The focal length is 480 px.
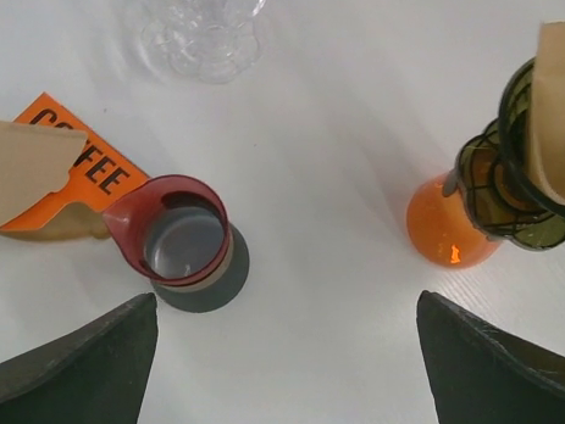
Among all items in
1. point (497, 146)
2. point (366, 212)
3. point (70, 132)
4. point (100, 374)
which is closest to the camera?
point (100, 374)

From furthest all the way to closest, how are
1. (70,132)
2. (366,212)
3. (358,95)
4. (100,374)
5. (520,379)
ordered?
(358,95), (366,212), (70,132), (100,374), (520,379)

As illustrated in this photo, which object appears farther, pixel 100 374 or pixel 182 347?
pixel 182 347

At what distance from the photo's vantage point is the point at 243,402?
39.6cm

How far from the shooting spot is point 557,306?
0.43 meters

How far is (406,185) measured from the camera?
18.04 inches

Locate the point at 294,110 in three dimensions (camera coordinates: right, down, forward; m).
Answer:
(0.012, -0.100, 0.478)

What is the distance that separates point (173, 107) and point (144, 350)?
37.4cm

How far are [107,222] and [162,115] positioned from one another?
0.19 m

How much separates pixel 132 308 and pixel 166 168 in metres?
0.34

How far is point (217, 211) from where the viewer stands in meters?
0.34

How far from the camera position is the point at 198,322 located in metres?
0.41

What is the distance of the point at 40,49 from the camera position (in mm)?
491

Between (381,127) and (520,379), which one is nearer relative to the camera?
(520,379)

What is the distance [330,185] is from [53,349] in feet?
1.22

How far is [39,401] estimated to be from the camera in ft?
0.26

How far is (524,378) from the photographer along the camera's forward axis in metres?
0.08

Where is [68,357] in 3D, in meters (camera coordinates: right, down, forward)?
(-0.042, 0.029, 0.093)

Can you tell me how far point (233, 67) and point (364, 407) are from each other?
0.35m

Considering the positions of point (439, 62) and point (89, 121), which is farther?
point (439, 62)

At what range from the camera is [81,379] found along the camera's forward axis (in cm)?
9.4

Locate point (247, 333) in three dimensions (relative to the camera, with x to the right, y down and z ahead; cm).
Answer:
(-3.1, 10.7, 41.3)

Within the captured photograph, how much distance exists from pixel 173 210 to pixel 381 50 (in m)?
0.28
